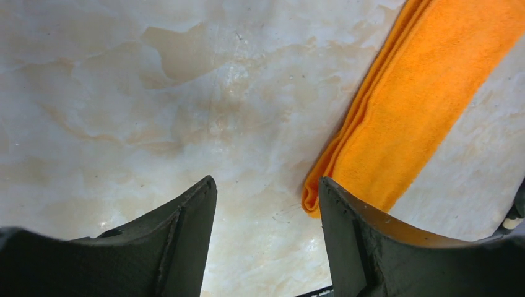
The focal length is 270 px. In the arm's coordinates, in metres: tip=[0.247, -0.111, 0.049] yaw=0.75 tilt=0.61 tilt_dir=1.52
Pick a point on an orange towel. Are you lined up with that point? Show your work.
Orange towel: at (452, 36)
Going straight down, the gripper lands at: (239, 152)
Error right in the image ≈ 0.181 m
Error up in the image ≈ 0.071 m
Image right, in the arm's axes = (cos(yaw), sin(yaw)) = (cos(0.75), sin(0.75)) = (0.732, 0.682)
Image up, in the arm's axes = (-sin(yaw), cos(yaw)) = (-0.682, 0.732)
Move = error right × image right + error up × image up = 0.181 × (0.732, 0.682) + 0.071 × (-0.682, 0.732) = (0.084, 0.175) m
Goal = tip + move = (0.247, -0.111) + (0.084, 0.175) = (0.331, 0.064) m
Distance to move = √(0.084² + 0.175²) = 0.194 m
Lined up (within 0.02 m)? 0.194 ≥ 0.02, so no
